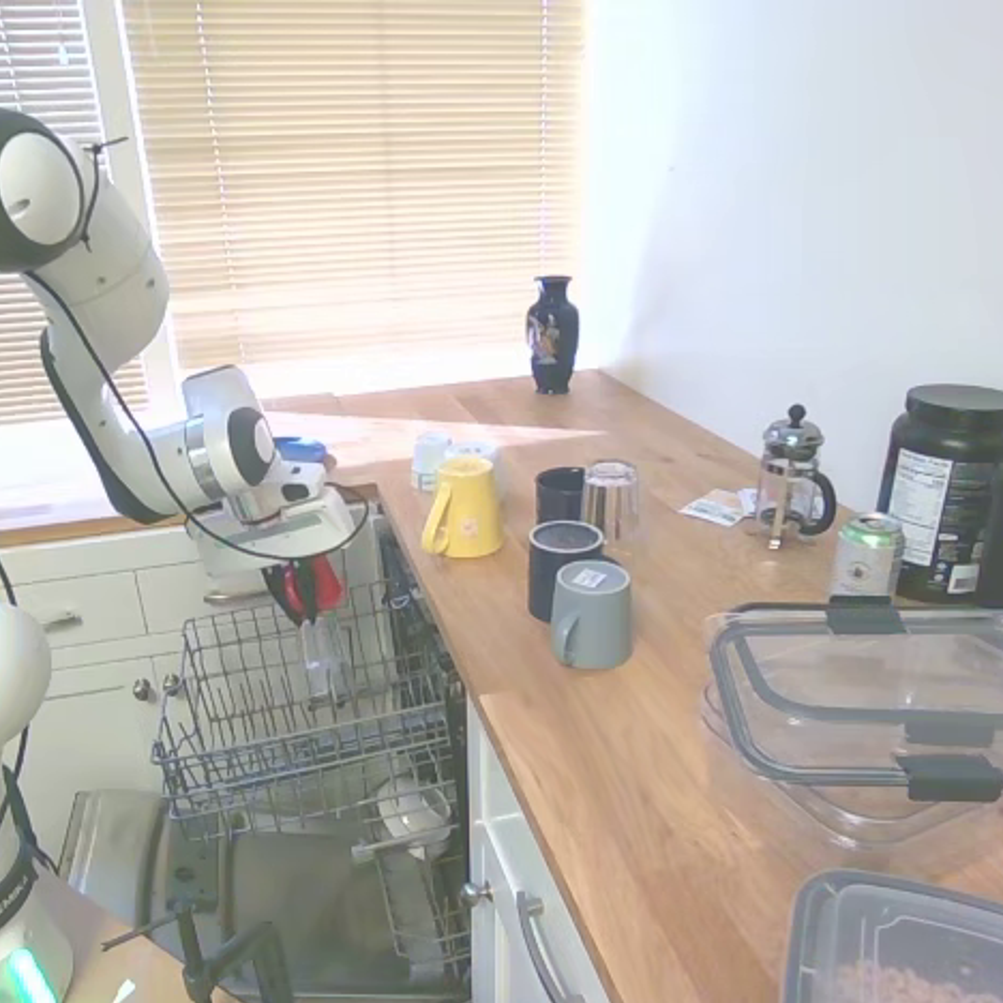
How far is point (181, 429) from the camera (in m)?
0.895
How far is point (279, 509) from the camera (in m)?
1.027
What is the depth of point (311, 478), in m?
1.002
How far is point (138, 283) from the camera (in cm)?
70.6
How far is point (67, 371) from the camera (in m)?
0.767
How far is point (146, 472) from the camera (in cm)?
88.6
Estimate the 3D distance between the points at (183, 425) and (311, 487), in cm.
17.2
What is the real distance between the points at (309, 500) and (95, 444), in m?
0.262
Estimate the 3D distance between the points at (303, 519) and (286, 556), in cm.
5.7
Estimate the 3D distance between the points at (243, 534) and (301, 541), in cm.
7.4
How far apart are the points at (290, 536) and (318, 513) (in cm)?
5.0
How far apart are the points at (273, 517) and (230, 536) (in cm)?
7.0
